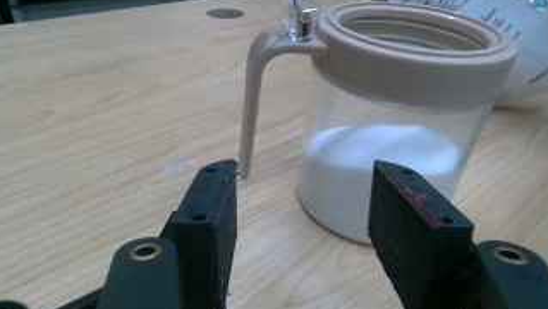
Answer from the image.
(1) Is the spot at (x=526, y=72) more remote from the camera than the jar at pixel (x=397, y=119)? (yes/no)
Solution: Yes.
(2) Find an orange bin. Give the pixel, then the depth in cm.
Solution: Orange bin not found.
